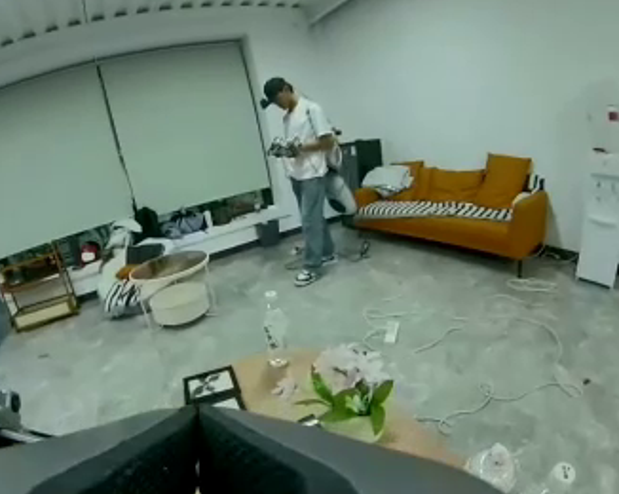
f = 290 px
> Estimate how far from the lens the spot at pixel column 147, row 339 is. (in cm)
roughly 171 cm
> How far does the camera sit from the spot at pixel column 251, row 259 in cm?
roughly 305 cm
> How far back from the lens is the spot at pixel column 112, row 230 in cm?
roughly 260 cm
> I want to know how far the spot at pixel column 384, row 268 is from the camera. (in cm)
roughly 248 cm
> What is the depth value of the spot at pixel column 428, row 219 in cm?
roughly 254 cm
